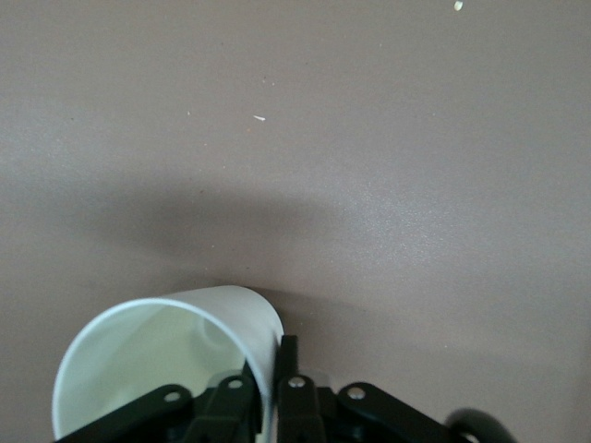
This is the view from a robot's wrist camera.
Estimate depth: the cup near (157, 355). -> Approximately 17.2 centimetres
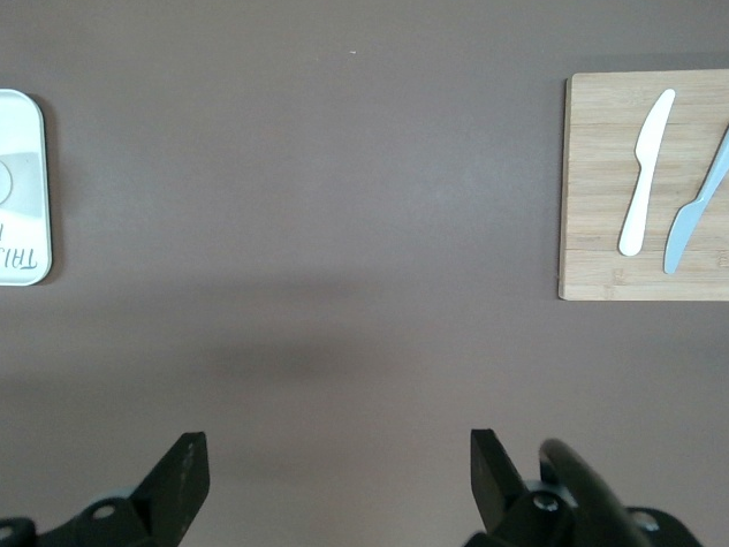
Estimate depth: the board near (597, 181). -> Approximately 46.4 centimetres
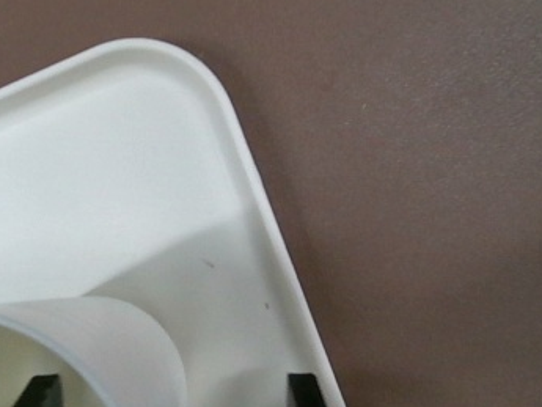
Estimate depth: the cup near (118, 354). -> Approximately 14.4 centimetres
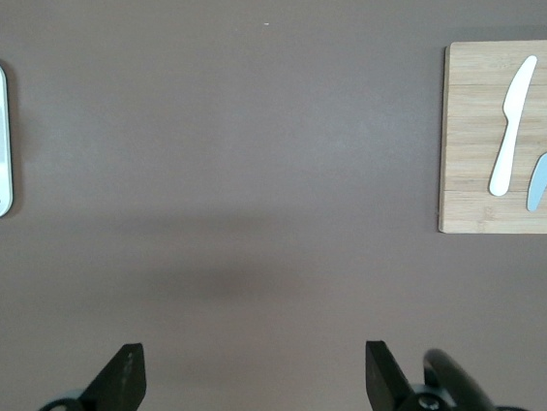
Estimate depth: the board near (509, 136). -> Approximately 45.8 centimetres
